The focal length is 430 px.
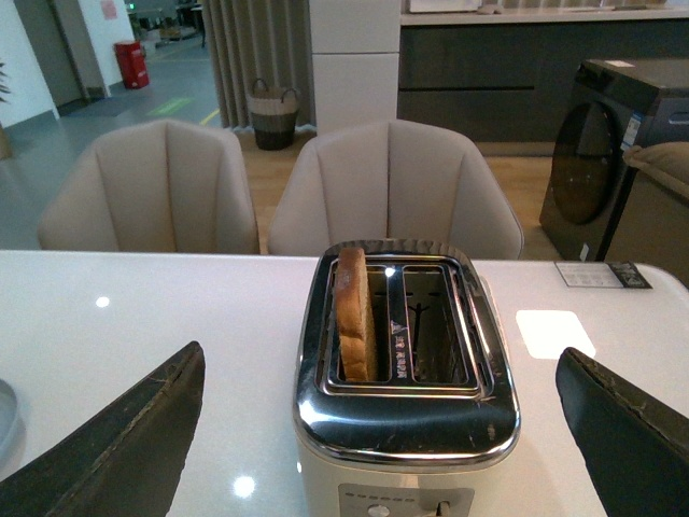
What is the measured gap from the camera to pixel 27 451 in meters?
0.462

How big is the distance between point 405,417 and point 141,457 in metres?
0.219

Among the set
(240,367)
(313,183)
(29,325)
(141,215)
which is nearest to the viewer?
(240,367)

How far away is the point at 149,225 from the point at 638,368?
975 mm

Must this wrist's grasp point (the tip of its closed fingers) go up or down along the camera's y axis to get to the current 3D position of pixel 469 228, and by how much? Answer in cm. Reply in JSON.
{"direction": "up", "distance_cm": 9.3}

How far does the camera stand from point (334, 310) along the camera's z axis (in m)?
0.362

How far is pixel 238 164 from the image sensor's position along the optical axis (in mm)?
917

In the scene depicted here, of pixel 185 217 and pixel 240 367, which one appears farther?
pixel 185 217

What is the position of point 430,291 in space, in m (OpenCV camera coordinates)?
(0.085, 0.028, 0.427)

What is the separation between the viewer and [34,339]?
616 millimetres

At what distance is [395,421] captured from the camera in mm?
268

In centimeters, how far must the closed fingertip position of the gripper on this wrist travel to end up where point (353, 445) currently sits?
18.0

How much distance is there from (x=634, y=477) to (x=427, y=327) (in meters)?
0.375

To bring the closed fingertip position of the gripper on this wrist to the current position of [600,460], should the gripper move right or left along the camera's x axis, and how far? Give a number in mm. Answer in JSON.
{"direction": "right", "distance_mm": 43}

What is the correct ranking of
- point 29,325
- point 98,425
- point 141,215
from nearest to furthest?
point 98,425
point 29,325
point 141,215

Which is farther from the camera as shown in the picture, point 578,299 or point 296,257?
point 296,257

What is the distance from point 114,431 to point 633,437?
0.090m

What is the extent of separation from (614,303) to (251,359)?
22.01 inches

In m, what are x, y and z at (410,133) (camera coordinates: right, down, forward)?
(0.139, -0.276, 0.907)

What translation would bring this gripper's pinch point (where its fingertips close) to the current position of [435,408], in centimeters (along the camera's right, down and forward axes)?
(5.0, 7.1, 17.5)

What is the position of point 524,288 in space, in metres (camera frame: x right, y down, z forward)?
(0.295, 0.041, 0.701)

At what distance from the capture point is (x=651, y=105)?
147.6cm

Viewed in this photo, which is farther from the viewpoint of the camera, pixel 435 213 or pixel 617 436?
pixel 435 213

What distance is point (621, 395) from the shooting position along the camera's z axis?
8.1 cm

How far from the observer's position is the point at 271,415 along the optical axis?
0.501 m

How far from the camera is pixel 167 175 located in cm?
96.9

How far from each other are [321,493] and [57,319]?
57.2cm
